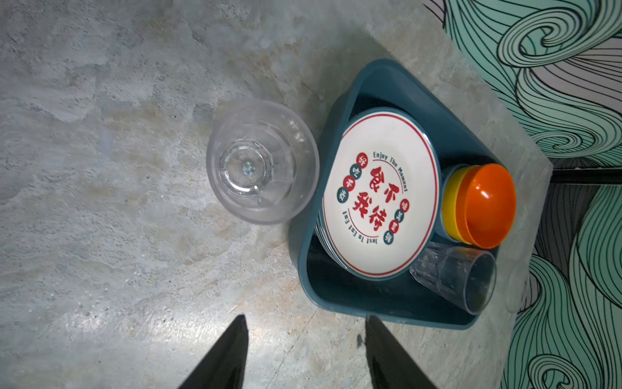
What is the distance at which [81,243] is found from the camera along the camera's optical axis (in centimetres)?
18.4

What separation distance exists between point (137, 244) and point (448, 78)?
50.0cm

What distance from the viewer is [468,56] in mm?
405

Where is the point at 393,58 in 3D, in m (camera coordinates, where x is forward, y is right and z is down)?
(0.319, 0.128, -0.194)

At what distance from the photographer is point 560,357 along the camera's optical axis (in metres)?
0.546

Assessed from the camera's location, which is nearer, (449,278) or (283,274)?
(283,274)

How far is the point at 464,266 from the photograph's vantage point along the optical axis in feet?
0.956

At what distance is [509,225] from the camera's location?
1.078ft

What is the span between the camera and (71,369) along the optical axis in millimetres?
187

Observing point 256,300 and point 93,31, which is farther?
point 256,300

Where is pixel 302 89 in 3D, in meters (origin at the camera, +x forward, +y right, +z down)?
(0.260, -0.005, -0.123)

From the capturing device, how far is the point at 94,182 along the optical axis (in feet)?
0.605

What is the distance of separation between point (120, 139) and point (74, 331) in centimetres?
15.8

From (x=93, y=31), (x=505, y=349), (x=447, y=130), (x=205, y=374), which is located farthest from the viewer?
(x=505, y=349)

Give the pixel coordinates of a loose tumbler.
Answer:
(262,161)

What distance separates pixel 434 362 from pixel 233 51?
1.932 feet

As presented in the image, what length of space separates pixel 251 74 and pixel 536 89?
568 mm

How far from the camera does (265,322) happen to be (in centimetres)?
26.3
